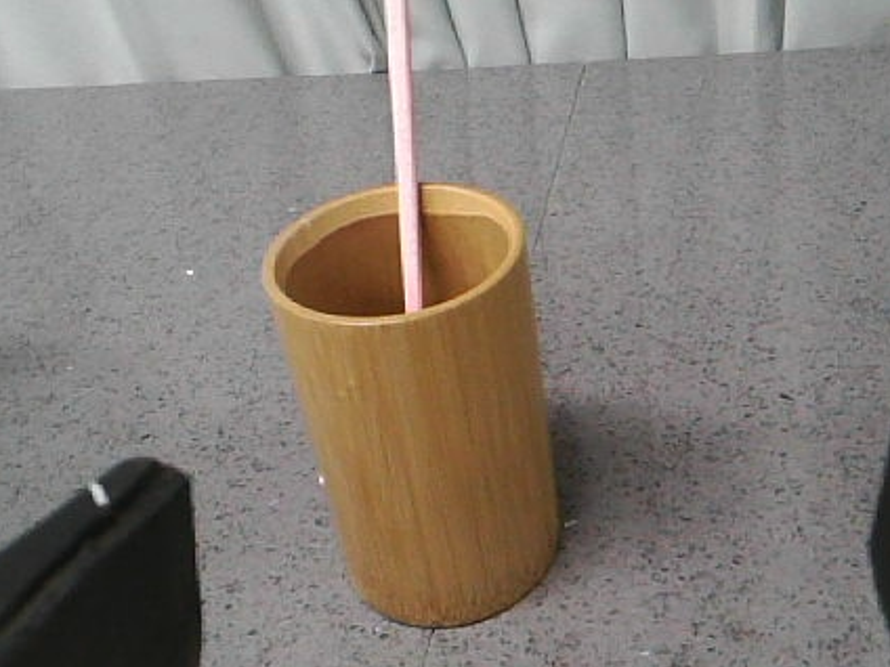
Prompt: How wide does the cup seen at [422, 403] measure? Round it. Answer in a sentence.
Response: The physical width of the cup seen at [422, 403] comes out to 8 cm.

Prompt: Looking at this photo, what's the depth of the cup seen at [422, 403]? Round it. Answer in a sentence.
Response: From the viewpoint of this photo, the cup seen at [422, 403] is 30 cm away.

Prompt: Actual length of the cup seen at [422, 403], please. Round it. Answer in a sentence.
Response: At full length, the cup seen at [422, 403] measures close to 15 cm.

